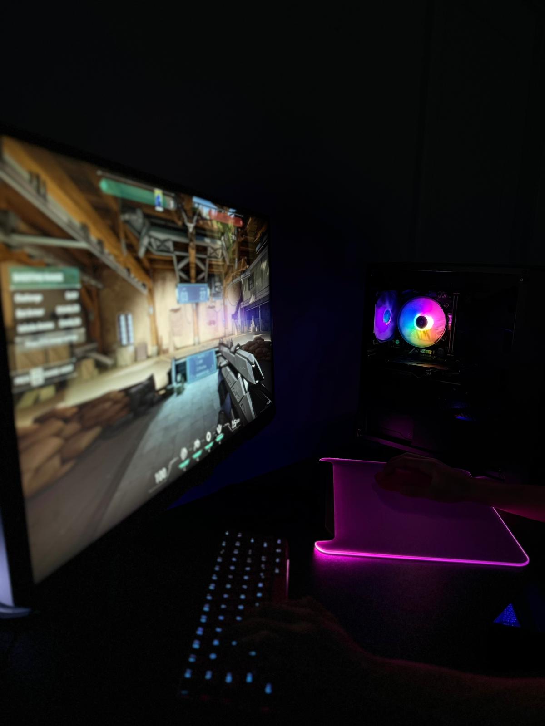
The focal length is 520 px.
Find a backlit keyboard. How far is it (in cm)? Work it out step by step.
Location: (230, 605)
Edges: (217, 703), (255, 534)
Size in the image = √((255 − 217)² + (703 − 534)²) = 173 px
True size ≈ 22.0 cm
Distance = focal length × true size ÷ size in the image = 520 × 22.0 ÷ 173 = 66.1 cm
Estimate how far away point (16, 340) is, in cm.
48.6
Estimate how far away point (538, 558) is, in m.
0.849
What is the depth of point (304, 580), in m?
0.782
